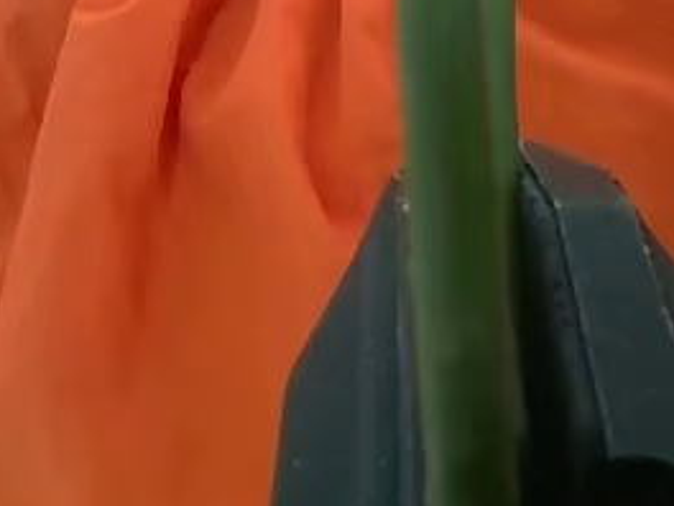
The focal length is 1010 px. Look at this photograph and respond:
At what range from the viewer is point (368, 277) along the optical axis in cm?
7.7

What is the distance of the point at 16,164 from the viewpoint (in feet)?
0.918

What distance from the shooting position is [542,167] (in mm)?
78

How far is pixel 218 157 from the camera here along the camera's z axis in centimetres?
25.0

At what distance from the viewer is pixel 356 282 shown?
77 millimetres

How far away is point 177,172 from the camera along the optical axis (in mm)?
255

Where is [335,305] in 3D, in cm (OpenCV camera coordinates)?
(0.0, 0.4, 7.6)

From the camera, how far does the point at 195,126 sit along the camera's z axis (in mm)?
257

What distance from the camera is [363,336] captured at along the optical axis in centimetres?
7.2

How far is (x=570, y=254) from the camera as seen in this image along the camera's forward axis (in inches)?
2.76

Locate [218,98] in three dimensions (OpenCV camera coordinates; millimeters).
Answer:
(-30, -40, 257)
